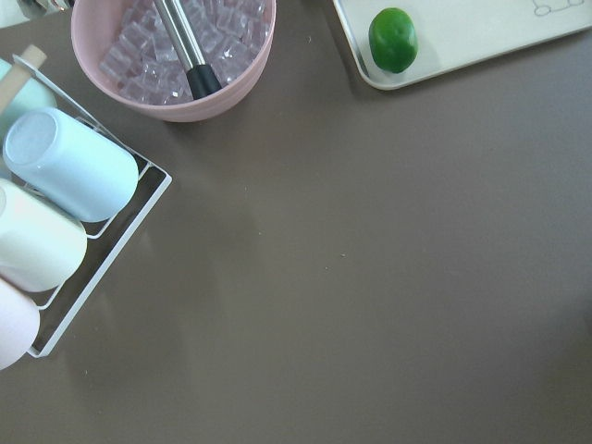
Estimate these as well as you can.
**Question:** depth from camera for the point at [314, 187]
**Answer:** 18.3 in

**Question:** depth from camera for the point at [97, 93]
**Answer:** 19.7 in

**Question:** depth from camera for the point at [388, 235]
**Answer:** 17.7 in

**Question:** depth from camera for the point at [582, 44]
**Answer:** 19.0 in

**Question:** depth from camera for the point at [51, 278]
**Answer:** 14.4 in

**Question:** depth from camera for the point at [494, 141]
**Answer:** 18.3 in

